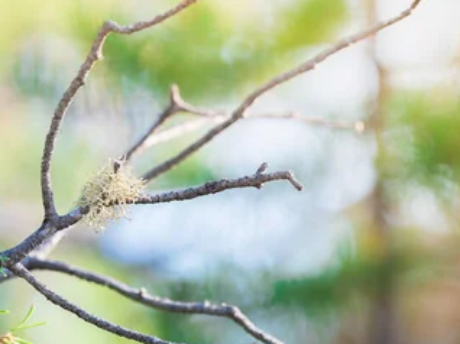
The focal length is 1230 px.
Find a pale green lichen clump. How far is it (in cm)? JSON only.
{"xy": [110, 194], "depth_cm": 56.3}
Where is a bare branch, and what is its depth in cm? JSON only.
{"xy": [245, 325], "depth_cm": 60.4}
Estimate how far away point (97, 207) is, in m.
0.563
